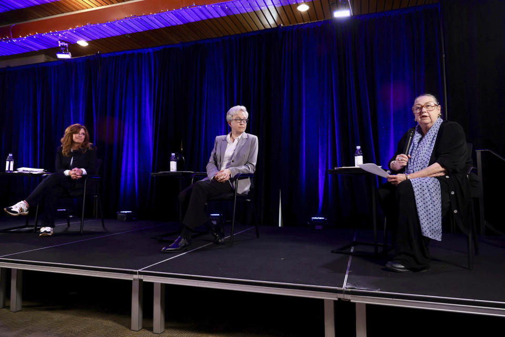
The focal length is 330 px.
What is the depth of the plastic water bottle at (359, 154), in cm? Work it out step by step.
Endpoints: (357, 145), (358, 166)
True size ≈ 14.5 cm
Size in pixels = sqrt((358 - 357)^2 + (166 - 145)^2) = 21 px
Distance from the camera = focal length * true size / size in pixels = 330 * 14.5 / 21 = 227.9 cm
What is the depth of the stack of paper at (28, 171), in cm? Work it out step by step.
Endpoints: (16, 169), (45, 172)
True size ≈ 28.2 cm
Size in pixels = sqrt((45 - 16)^2 + (172 - 169)^2) = 29 px
Distance from the camera = focal length * true size / size in pixels = 330 * 28.2 / 29 = 320.9 cm
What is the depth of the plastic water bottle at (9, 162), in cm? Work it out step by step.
Endpoints: (10, 153), (9, 172)
True size ≈ 21.1 cm
Size in pixels = sqrt((10 - 9)^2 + (172 - 153)^2) = 19 px
Distance from the camera = focal length * true size / size in pixels = 330 * 21.1 / 19 = 366.5 cm
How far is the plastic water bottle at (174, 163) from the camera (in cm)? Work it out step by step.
Endpoints: (174, 152), (172, 171)
True size ≈ 17.8 cm
Size in pixels = sqrt((174 - 172)^2 + (171 - 152)^2) = 19 px
Distance from the camera = focal length * true size / size in pixels = 330 * 17.8 / 19 = 309.2 cm
